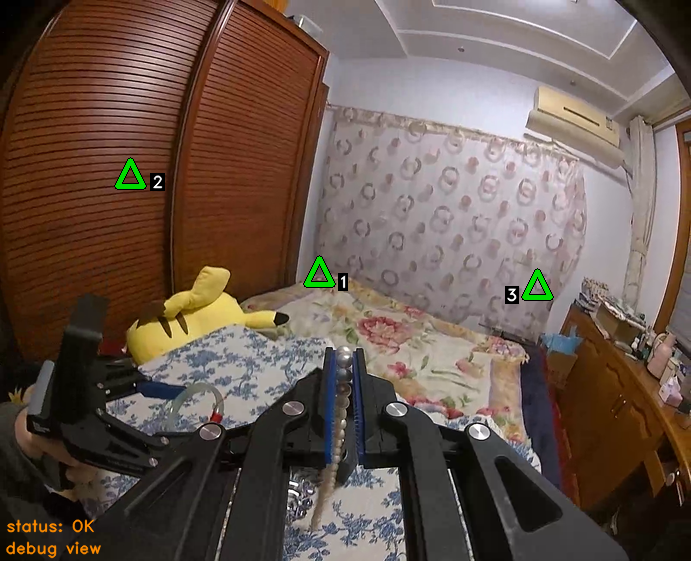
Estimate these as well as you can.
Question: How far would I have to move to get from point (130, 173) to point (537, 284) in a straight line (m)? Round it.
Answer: Approximately 2.5 m

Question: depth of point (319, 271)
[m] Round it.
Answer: Approximately 2.6 m

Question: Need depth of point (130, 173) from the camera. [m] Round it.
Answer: Approximately 0.6 m

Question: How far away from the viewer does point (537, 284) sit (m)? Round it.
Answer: Approximately 1.7 m

